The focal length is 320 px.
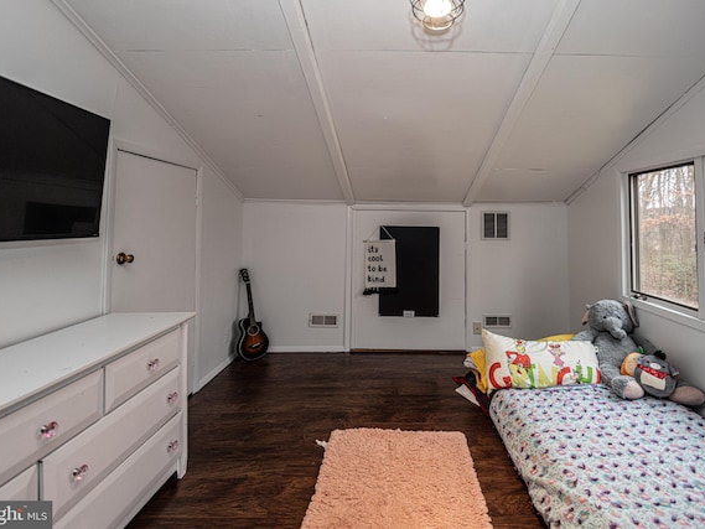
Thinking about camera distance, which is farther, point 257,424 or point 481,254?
point 481,254

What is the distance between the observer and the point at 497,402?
1.99 metres

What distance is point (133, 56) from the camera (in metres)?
1.79

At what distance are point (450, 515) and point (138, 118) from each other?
2703mm

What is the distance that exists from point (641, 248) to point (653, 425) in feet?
4.56

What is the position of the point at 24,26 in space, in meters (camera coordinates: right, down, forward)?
(-1.36, -0.99, 1.37)

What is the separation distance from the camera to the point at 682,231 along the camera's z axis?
1976 mm

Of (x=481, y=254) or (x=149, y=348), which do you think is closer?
(x=149, y=348)

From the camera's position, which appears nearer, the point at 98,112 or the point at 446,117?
the point at 98,112

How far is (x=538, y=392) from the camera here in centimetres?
195

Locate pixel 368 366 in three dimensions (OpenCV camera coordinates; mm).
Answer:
(161, 981, 3070)

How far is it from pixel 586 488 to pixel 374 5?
7.40 feet

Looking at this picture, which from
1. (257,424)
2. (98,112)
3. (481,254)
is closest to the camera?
(98,112)

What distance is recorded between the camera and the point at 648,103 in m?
1.94

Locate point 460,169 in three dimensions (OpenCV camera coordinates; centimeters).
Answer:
(94, -83, 274)

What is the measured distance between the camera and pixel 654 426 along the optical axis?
1545 millimetres

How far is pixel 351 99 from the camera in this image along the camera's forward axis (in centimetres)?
204

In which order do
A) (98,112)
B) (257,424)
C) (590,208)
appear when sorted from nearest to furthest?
(98,112) → (257,424) → (590,208)

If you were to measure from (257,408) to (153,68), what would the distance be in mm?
2240

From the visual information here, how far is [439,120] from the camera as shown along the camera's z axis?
217 cm

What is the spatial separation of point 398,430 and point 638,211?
2.42 metres

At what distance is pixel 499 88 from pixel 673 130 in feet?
3.75

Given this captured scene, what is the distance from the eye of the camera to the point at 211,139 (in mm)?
2455
